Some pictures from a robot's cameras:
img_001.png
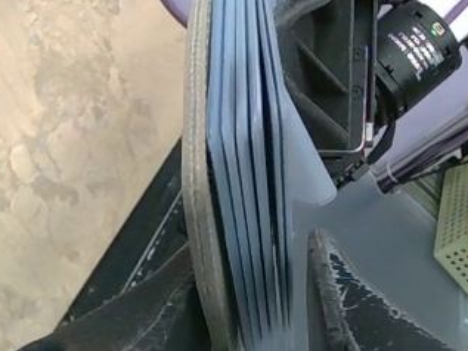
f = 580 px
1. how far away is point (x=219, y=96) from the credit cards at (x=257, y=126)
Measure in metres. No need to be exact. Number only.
0.01
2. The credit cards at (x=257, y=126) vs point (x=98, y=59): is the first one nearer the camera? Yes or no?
Yes.
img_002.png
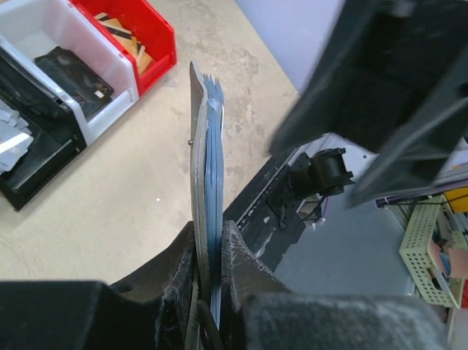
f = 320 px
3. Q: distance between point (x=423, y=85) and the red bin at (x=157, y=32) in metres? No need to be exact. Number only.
0.47
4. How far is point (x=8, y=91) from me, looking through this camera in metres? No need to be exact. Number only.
0.41
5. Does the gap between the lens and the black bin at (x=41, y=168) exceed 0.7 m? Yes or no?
No.
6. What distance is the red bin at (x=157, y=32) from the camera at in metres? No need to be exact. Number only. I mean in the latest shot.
0.54
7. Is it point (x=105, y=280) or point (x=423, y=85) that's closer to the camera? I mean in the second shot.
point (x=423, y=85)
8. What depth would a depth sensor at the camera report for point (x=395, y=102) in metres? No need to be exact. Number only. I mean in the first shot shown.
0.32
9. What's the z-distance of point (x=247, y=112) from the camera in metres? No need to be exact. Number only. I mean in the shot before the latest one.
0.11
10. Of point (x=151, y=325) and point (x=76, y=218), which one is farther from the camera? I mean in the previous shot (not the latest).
point (x=76, y=218)
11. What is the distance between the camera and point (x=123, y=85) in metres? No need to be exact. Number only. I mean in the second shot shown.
0.49
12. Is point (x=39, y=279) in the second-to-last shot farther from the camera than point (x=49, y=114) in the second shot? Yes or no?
Yes.
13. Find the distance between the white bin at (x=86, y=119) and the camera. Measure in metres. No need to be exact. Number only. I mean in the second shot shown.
0.45
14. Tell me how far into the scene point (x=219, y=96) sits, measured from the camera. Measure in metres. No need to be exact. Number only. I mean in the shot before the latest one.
0.10
